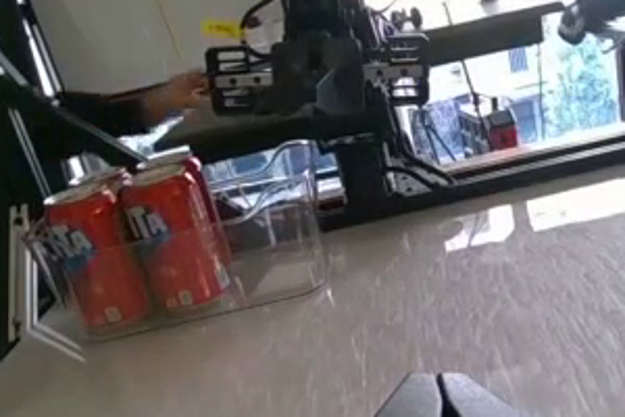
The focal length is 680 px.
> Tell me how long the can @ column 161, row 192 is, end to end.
124 mm
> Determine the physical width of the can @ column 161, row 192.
56 mm
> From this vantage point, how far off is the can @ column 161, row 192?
577 mm
